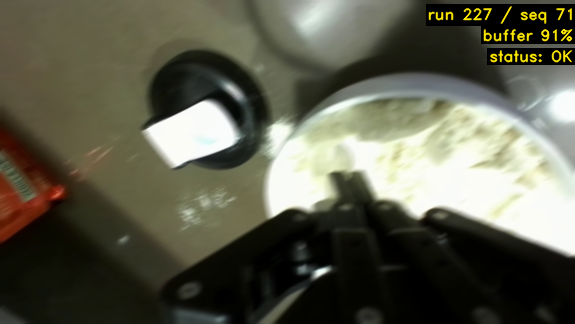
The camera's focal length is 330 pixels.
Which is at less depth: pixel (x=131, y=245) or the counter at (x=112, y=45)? the counter at (x=112, y=45)
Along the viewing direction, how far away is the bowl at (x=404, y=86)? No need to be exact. 149mm
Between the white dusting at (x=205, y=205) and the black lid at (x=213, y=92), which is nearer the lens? the black lid
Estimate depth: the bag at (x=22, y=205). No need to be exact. 364mm
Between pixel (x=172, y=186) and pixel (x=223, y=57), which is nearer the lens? pixel (x=223, y=57)
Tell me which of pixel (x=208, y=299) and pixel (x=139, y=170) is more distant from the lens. pixel (x=139, y=170)
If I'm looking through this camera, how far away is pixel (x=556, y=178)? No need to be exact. 146mm
